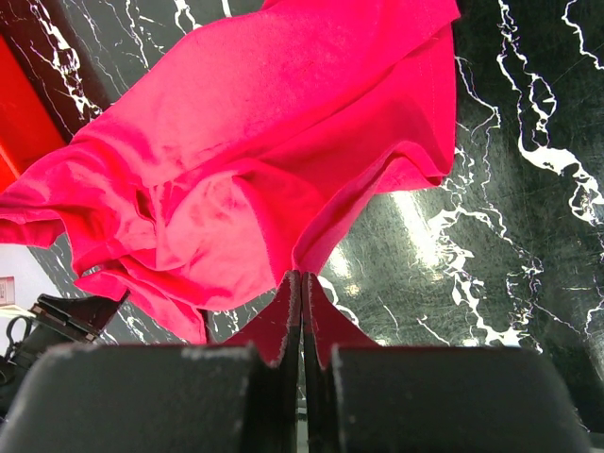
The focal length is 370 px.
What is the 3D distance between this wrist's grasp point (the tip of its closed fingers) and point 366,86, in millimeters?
161

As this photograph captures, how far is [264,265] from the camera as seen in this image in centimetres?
39.9

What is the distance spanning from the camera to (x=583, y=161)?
21.4cm

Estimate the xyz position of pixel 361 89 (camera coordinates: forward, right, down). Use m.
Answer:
(0.254, 0.039, -0.097)

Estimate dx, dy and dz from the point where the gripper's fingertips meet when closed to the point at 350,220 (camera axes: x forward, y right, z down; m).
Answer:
(0.053, 0.026, -0.025)

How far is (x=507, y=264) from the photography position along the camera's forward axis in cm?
26.6

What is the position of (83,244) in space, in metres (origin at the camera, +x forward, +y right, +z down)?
(0.484, -0.293, 0.019)

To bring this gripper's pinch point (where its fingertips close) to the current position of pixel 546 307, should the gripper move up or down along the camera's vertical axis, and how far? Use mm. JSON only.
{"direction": "down", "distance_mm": 36}

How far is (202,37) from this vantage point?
0.286m

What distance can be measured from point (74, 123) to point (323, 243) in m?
0.442

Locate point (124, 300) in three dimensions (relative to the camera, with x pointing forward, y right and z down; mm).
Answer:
(584, -289, 111)

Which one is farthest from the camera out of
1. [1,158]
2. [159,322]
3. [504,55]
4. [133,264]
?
[159,322]

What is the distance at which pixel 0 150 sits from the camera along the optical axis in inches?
16.78

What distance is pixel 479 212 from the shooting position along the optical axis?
25.9 centimetres

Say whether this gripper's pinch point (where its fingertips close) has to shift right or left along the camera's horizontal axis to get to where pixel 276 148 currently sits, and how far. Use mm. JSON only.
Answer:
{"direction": "left", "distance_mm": 23}

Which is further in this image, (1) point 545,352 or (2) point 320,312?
(1) point 545,352

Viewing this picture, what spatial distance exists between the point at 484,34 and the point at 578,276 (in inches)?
6.62

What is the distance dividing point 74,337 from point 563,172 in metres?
0.608

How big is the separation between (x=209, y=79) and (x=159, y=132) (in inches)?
3.71

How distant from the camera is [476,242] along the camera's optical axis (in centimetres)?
27.0

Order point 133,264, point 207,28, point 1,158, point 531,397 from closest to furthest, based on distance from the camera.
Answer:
point 531,397 → point 207,28 → point 1,158 → point 133,264

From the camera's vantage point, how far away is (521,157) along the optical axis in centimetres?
22.9

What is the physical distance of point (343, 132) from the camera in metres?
0.277

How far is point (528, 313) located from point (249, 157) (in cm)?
25.6

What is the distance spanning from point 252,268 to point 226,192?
0.108 m

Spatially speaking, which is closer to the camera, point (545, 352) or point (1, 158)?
point (545, 352)

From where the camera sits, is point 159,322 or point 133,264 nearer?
point 133,264
